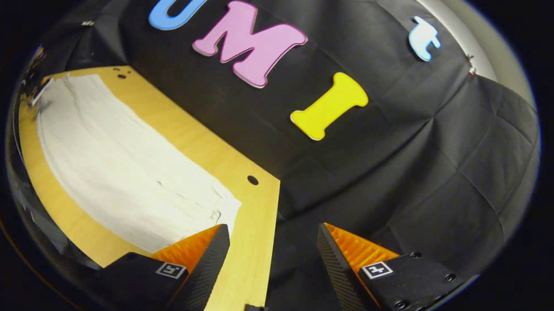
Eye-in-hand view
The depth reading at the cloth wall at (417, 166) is 24.3 in.
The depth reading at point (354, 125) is 26.8 in.
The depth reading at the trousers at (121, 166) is 12.6 in.
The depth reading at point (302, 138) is 29.6 in.
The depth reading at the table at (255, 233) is 18.7 in.
